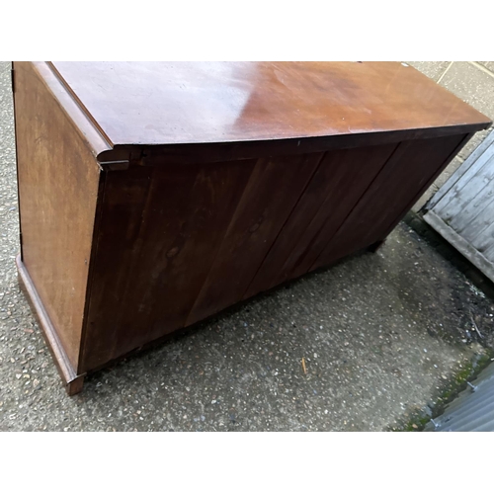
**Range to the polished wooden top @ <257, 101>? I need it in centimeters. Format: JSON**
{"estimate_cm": 175.5}

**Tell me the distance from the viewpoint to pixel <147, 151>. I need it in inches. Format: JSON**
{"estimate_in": 55.5}

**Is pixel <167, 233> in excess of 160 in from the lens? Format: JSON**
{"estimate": false}

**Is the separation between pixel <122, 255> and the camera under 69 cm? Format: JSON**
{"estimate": false}

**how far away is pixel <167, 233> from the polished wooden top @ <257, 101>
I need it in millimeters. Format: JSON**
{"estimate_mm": 486}

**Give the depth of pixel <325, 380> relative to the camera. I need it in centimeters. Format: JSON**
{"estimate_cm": 246.8}

